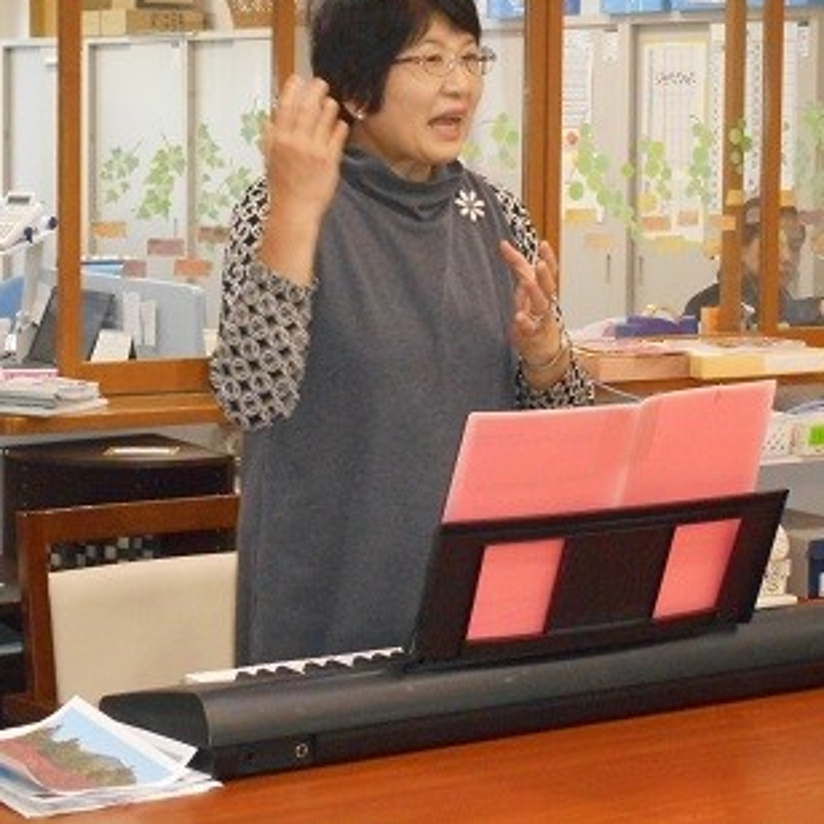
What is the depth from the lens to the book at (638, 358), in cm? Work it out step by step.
Edges: (578, 358), (689, 358)
Actual size across the view ≈ 21.2 cm
Size in the image = 689 - 578 = 111 px
Focal length ≈ 2670 px
Depth = focal length · actual size / size in the image = 2670 · 21.2 / 111 = 509.9 cm
